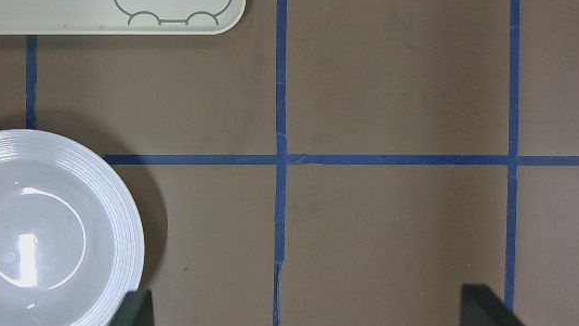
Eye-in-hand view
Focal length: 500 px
Compared with the fingertips, the plate located at (21, 248) sits off to the side by 9.9in to the left.
Moving straight along its axis, the tool tip reaches the level of the plate located at (21, 248) after 12.5in.
